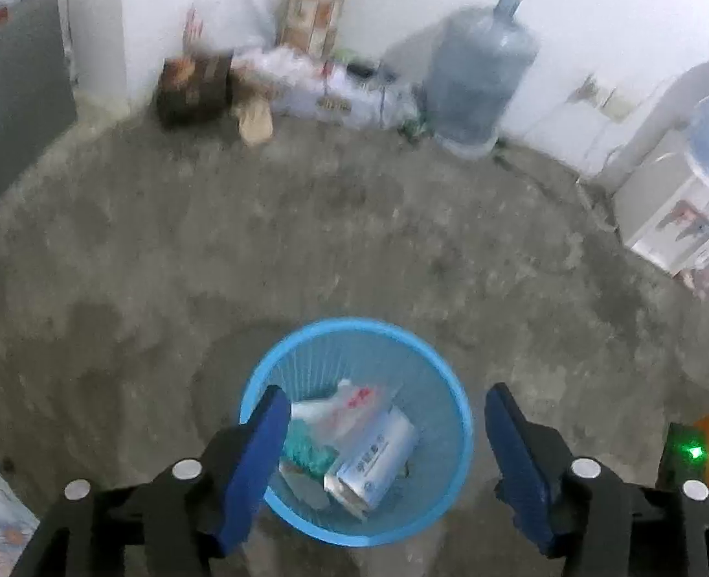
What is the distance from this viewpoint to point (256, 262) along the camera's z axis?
0.73 meters

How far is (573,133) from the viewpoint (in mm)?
1076

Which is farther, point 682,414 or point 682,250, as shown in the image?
point 682,250

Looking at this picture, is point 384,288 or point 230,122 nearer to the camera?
point 384,288

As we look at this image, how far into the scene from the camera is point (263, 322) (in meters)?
0.67

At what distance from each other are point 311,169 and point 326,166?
0.125 ft

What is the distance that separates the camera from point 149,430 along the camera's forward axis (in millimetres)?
531

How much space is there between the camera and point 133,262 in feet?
2.21

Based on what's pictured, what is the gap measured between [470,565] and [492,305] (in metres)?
0.51

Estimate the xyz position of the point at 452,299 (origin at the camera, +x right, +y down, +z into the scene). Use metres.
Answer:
(0.193, 0.021, 0.776)

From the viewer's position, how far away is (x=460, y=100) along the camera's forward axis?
95.1 cm

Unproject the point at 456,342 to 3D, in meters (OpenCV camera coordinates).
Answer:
(0.189, 0.101, 0.724)

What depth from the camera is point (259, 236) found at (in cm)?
76.2

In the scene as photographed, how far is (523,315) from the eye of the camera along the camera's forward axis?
79.2 centimetres

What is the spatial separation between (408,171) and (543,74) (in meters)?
0.55

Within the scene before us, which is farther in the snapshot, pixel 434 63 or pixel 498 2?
pixel 434 63

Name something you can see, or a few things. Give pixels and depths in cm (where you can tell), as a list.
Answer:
- white carton [380, 459]: 47.2 cm
- blue mesh wastebasket [359, 433]
- concrete floor [322, 245]: 78.1 cm

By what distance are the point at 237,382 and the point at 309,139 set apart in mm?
625
